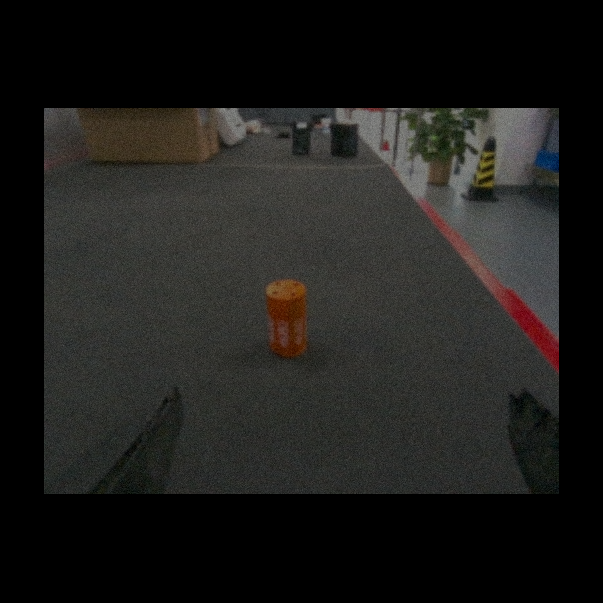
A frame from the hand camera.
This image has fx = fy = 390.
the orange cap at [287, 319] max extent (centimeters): 8.9
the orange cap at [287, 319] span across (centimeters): 4.2
